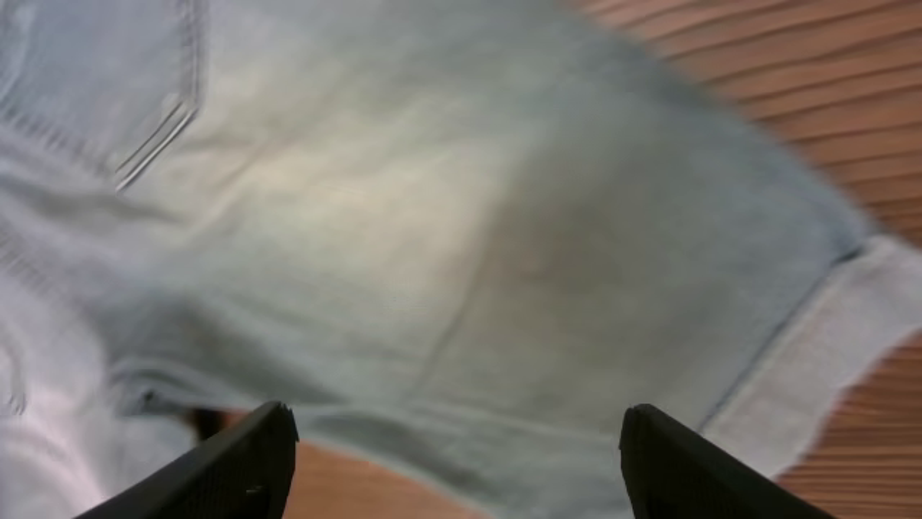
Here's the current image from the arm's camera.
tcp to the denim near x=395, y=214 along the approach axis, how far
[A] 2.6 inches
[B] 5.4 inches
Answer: B
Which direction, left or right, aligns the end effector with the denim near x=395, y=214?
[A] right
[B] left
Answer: B
